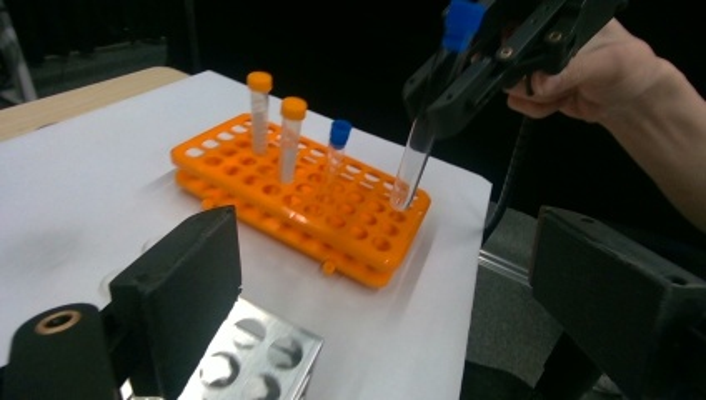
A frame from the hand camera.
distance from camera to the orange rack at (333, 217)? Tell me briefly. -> In this image, the depth of the orange rack at (333, 217) is roughly 13 inches.
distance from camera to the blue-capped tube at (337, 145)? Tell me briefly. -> In this image, the depth of the blue-capped tube at (337, 145) is roughly 11 inches.
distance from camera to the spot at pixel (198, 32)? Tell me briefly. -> In this image, the depth of the spot at pixel (198, 32) is roughly 53 inches.
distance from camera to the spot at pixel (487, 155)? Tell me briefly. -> In this image, the depth of the spot at pixel (487, 155) is roughly 47 inches.
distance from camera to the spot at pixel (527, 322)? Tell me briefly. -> In this image, the depth of the spot at pixel (527, 322) is roughly 47 inches.
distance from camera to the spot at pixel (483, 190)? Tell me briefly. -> In this image, the depth of the spot at pixel (483, 190) is roughly 20 inches.
